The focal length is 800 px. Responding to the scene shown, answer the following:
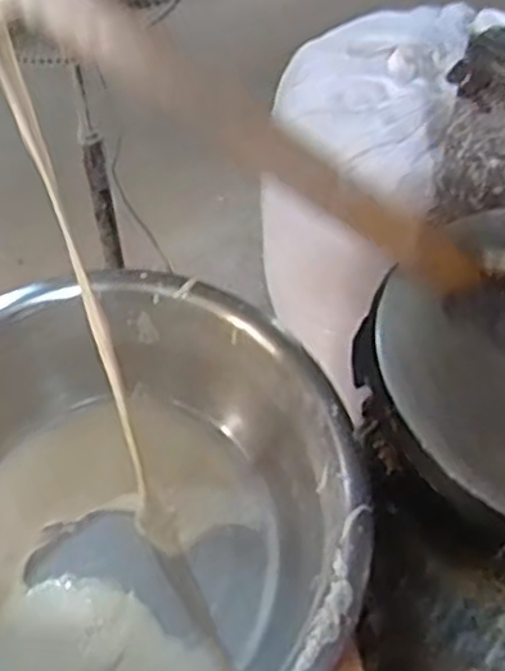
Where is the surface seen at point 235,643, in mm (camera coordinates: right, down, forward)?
(-23, 314, 914)

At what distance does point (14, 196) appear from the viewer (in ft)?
6.725

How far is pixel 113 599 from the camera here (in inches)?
36.19

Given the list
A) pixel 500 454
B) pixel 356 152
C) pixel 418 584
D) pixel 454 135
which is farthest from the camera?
pixel 356 152

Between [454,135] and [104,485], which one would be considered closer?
[104,485]

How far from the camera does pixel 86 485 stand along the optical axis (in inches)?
40.86

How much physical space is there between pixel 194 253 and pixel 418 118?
0.866m

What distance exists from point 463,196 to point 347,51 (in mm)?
410

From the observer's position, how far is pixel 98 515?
38.19 inches

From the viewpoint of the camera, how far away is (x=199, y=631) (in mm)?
915

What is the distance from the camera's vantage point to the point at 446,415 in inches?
31.15

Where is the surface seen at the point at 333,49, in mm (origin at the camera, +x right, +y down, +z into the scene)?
(162, -562, 1535)

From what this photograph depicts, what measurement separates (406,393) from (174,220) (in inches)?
55.23

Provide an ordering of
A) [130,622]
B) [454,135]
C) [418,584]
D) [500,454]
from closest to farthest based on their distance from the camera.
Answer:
[500,454] → [130,622] → [418,584] → [454,135]

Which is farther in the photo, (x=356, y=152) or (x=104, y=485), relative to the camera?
(x=356, y=152)

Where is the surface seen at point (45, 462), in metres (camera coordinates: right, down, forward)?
(-0.265, 0.159, 1.042)

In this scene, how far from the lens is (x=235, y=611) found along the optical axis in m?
0.936

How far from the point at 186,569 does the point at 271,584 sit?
9.8 cm

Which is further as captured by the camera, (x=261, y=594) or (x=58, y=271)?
(x=58, y=271)

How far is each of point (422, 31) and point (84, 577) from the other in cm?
118.6

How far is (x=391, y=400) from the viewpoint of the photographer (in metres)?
0.814

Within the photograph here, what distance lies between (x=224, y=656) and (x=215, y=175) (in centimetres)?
139.0

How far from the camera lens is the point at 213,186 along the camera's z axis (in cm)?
208.4
